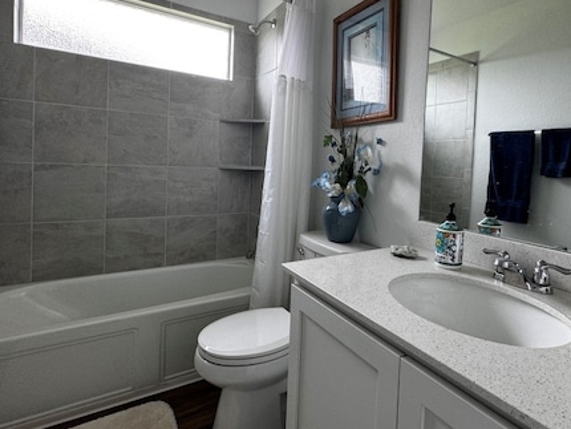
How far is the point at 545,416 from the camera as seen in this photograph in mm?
440

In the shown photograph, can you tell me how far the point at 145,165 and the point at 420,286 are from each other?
1993 mm

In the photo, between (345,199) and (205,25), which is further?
(205,25)

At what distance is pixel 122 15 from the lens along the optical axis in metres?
2.26

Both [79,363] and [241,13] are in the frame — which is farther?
[241,13]

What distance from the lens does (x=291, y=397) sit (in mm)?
1098

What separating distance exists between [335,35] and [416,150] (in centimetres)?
88

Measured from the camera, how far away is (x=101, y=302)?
2.36 m

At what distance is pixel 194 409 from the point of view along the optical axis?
1815 millimetres

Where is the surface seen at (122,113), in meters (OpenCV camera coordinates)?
(-1.01, -0.67, 2.29)

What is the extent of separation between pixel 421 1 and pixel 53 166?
7.25ft

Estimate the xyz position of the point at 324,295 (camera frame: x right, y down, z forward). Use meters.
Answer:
(0.11, 0.21, 0.93)

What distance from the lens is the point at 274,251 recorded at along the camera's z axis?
1865 mm

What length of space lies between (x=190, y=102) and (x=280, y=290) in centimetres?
146

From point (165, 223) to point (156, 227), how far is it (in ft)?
0.20

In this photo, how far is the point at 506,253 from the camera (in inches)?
37.2

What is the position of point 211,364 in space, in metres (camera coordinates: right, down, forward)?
(-0.26, 0.56, 1.43)

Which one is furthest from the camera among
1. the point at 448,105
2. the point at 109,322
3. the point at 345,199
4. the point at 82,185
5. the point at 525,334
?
the point at 82,185

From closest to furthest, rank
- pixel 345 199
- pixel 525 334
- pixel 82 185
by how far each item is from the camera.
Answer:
pixel 525 334
pixel 345 199
pixel 82 185

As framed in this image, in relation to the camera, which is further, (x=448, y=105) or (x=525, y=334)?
(x=448, y=105)

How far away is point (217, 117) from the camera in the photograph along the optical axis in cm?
253

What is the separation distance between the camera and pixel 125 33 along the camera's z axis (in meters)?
2.28

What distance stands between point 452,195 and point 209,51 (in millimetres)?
2108
